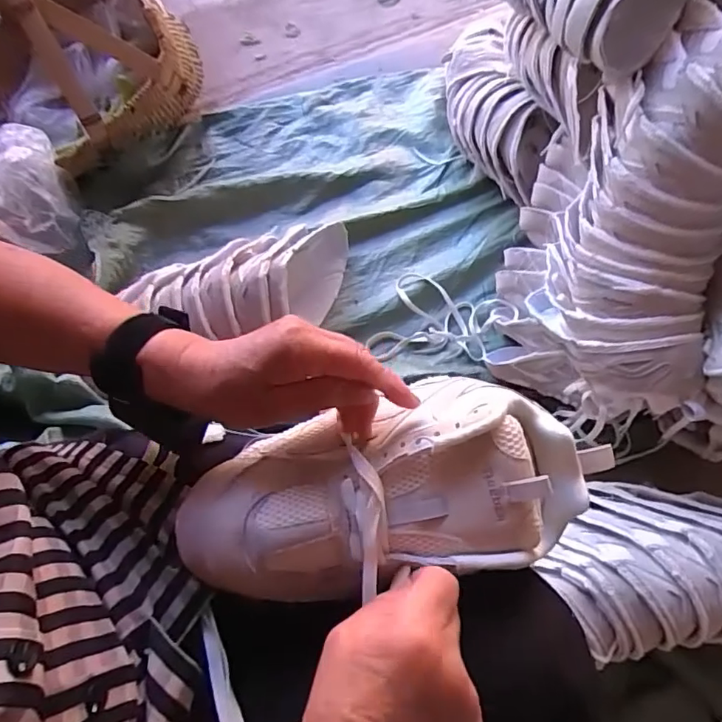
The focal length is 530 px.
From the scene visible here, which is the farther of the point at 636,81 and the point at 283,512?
the point at 636,81

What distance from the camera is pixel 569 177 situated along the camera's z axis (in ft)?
2.54

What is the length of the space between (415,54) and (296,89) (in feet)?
0.92

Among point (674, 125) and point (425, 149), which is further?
point (425, 149)

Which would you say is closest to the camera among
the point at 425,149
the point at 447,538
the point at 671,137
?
the point at 447,538

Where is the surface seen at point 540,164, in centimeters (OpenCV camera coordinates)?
(28.3, -31.0, 83.0)

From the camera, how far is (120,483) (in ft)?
1.22

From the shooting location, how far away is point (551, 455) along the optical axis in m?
0.35

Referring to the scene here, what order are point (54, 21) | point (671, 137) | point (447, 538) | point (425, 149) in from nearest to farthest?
point (447, 538) < point (671, 137) < point (54, 21) < point (425, 149)

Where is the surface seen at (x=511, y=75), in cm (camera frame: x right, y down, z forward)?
(25.1, -47.5, 87.7)

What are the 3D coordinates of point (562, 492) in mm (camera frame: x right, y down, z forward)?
(132, 86, 344)

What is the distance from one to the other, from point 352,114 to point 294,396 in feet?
2.99

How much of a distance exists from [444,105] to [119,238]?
0.67 m

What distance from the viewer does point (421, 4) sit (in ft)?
4.10

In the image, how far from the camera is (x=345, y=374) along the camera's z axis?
0.32 m

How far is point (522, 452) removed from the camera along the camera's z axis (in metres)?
0.31

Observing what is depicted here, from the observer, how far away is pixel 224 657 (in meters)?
0.34

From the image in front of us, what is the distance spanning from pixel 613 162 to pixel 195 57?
2.608ft

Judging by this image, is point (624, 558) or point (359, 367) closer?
point (359, 367)

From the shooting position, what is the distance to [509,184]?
2.915ft

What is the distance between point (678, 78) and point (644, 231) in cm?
14.9

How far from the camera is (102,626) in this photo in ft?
0.96

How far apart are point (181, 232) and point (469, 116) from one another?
0.55 m
